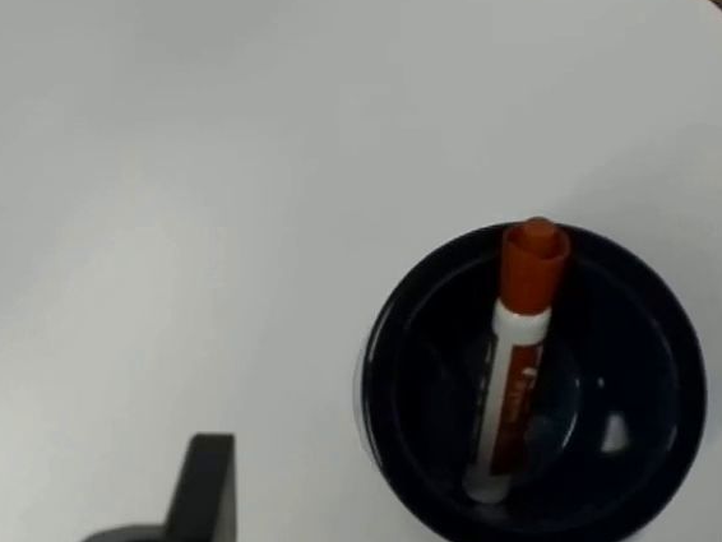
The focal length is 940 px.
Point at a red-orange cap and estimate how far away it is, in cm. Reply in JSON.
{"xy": [533, 242], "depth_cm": 26.3}
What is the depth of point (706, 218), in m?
0.378
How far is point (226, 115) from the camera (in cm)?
37.3
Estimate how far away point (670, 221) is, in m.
0.378
